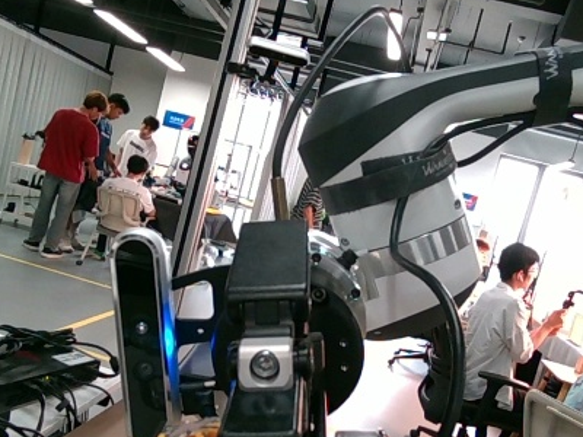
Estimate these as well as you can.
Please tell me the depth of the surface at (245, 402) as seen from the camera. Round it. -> about 15 cm
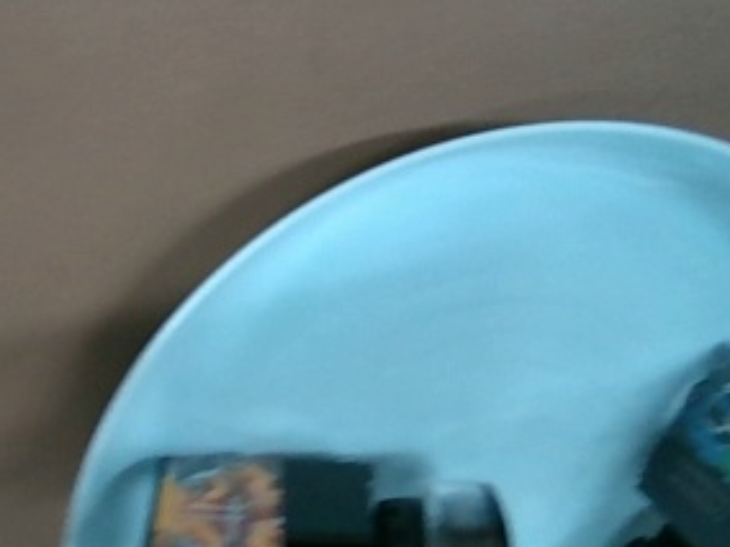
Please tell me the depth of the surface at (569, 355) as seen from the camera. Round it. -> about 22 cm
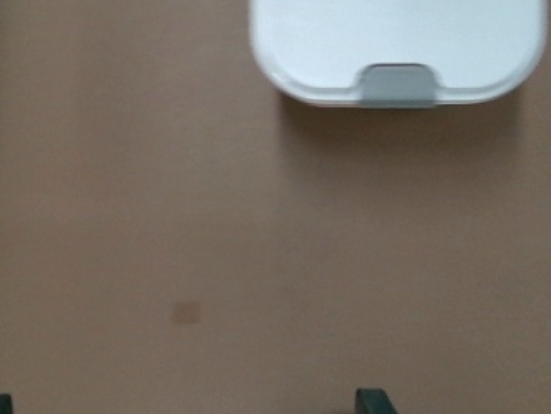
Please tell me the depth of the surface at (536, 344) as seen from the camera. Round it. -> about 62 cm
